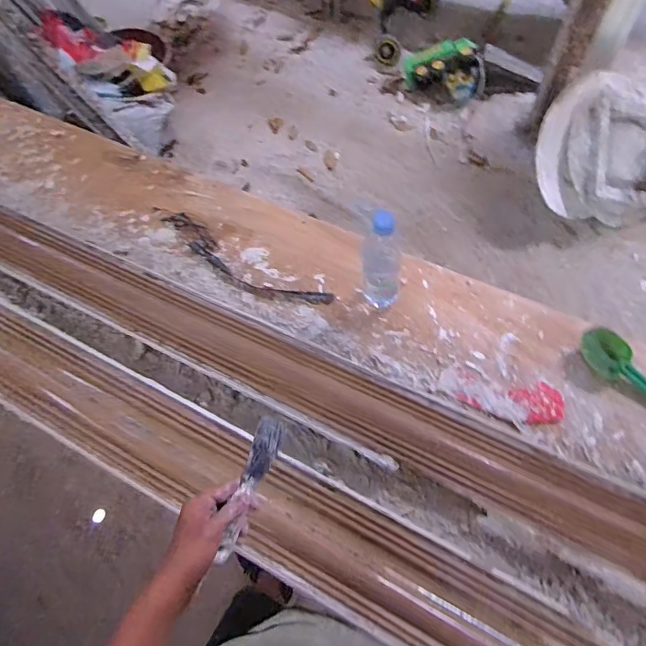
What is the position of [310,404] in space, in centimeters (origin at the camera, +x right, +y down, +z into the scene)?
(-2.2, 14.0, 82.0)

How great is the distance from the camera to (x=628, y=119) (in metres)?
1.69

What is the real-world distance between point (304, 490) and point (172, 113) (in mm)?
2185

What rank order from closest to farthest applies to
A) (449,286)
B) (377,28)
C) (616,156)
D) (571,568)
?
(571,568) → (449,286) → (616,156) → (377,28)

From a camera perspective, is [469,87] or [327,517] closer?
[327,517]

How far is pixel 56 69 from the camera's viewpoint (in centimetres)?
180.3

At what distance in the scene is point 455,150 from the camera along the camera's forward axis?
210.8 centimetres

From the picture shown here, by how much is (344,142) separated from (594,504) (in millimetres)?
1945

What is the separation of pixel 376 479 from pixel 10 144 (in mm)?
1218

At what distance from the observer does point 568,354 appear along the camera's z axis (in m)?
0.81

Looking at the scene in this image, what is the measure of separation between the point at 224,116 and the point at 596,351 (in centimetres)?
213.8

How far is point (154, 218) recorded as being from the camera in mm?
1068

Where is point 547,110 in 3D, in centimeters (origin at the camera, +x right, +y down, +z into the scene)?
(81.2, -77.0, 172.2)

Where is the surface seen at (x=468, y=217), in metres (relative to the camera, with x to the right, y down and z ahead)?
(0.597, -0.432, 1.957)

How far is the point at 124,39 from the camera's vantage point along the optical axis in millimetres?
2353

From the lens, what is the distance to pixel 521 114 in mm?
2017

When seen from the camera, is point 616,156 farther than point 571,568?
Yes

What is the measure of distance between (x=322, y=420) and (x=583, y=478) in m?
0.40

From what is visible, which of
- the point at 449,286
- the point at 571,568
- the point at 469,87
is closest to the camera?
the point at 571,568

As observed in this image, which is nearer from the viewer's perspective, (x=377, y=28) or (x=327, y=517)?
(x=327, y=517)

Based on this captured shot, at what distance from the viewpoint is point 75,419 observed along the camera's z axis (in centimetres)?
81.7

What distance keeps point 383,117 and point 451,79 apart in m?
0.35

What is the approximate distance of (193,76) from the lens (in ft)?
8.12
